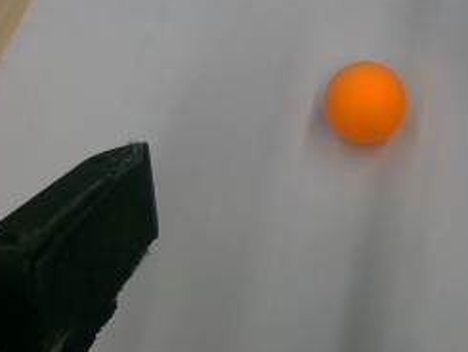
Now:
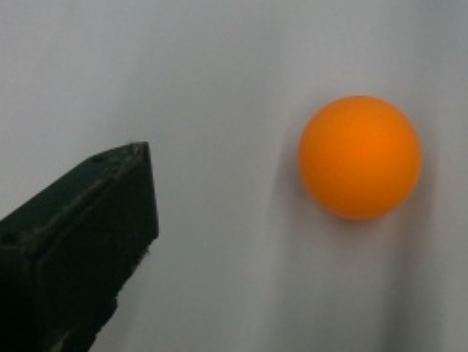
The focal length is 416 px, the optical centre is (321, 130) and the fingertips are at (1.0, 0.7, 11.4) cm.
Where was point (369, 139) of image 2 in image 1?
[370, 92]
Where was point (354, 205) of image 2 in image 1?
[359, 135]
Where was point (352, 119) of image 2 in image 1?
[359, 76]
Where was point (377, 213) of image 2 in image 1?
[375, 138]
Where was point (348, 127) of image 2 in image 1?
[356, 80]
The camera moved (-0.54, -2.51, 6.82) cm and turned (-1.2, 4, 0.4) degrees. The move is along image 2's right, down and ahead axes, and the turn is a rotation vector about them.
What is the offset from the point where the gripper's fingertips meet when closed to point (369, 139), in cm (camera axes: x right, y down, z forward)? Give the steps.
Same point in image 1: (370, 92)
Lens distortion: small
Without the rotation = (370, 92) rotated by (1.2, -4, -0.4) degrees = (341, 83)
Parallax in y = 83 - 139 = -56 px
Pixels from centre = 83 - 130 = -47 px
Depth = (focal length · move down - pixels from centre · move ahead) / parallax = (416 · (-2.51) - (-47) · 6.82) / (-56) = (-1044.16 - (-320.54)) / (-56) = -723.62 / (-56) = 12.9 cm
Right of the camera = (x - centre x) · depth / focal length = (369 - 321) · 12.9 / 416 = 1.5 cm
Down from the camera = (y - centre y) · depth / focal length = (139 - 130) · 12.9 / 416 = 0.3 cm
Offset = (right, down, depth) - fingertips = (1.5, 0.3, 12.9) - (1.0, 0.7, 11.4) = (0.5, -0.4, 1.5) cm
Is that point where the fingertips would close? no
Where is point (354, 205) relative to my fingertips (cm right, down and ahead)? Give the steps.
Same point in image 1: (359, 135)
Lens distortion: small
Without the rotation = (359, 135) rotated by (1.2, -4, -0.4) degrees = (330, 126)
Parallax in y = 126 - 205 = -79 px
Pixels from centre = 126 - 130 = -4 px
Depth = (focal length · move down - pixels from centre · move ahead) / parallax = (416 · (-2.51) - (-4) · 6.82) / (-79) = (-1044.16 - (-27.28)) / (-79) = -1016.88 / (-79) = 12.9 cm
Right of the camera = (x - centre x) · depth / focal length = (354 - 321) · 12.9 / 416 = 1.0 cm
Down from the camera = (y - centre y) · depth / focal length = (205 - 130) · 12.9 / 416 = 2.3 cm
Offset = (right, down, depth) - fingertips = (1.0, 2.3, 12.9) - (1.0, 0.7, 11.4) = (0.0, 1.6, 1.5) cm
Is that point where the fingertips would close? no
